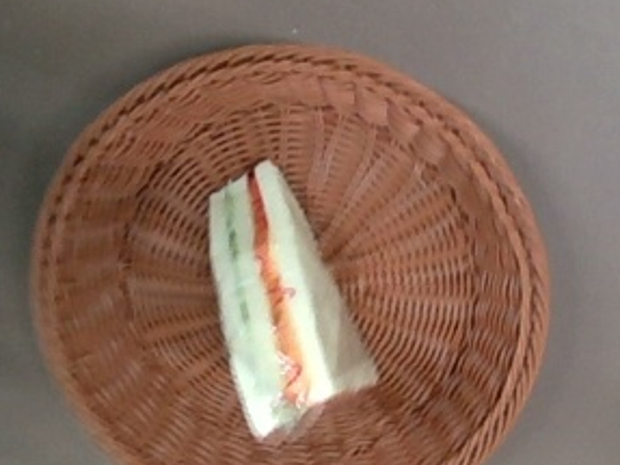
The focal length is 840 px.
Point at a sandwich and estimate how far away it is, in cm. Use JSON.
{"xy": [281, 306], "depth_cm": 43.6}
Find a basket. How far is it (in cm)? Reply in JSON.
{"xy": [111, 331], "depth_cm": 51.5}
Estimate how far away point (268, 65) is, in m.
0.450
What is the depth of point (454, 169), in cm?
47.9
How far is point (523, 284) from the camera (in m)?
0.470
